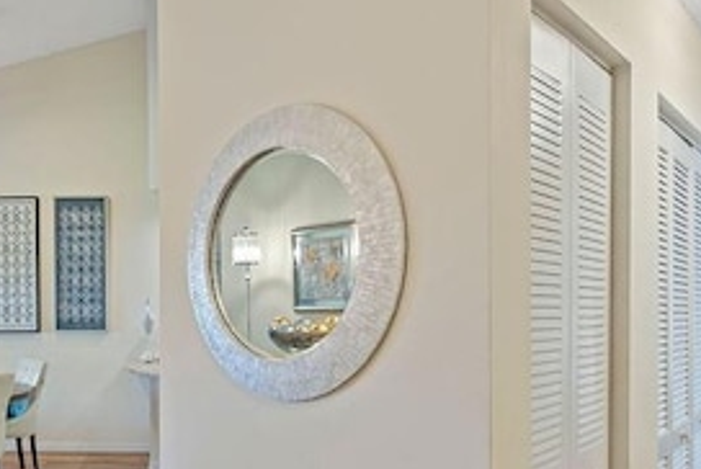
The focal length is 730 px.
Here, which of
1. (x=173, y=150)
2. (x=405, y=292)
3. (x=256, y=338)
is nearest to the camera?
(x=405, y=292)

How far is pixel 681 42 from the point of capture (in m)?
2.60

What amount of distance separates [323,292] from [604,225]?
2.70 feet

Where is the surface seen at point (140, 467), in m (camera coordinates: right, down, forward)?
(-1.70, 1.88, 5.55)

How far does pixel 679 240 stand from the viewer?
2719mm

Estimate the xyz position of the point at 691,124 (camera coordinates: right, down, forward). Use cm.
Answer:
(114, -36, 272)

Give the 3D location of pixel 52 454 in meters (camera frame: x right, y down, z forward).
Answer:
(-2.59, 1.91, 5.87)

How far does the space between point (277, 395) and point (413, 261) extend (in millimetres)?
474

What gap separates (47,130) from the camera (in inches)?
246

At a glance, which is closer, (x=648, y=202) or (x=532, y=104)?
(x=532, y=104)

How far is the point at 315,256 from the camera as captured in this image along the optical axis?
1.63 metres

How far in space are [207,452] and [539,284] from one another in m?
0.93

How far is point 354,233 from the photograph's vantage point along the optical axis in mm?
1516

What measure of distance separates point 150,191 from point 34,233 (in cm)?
109

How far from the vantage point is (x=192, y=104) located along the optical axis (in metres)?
1.98

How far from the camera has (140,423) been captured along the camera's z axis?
239 inches

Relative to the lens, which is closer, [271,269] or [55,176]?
[271,269]

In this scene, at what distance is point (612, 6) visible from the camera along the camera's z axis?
1.96 meters

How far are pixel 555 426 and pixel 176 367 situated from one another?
3.22ft

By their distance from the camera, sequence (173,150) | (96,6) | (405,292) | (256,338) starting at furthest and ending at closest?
(96,6) > (173,150) > (256,338) > (405,292)

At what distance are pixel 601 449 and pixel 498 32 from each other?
1144mm

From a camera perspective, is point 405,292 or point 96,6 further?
point 96,6

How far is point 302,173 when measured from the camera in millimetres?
1659
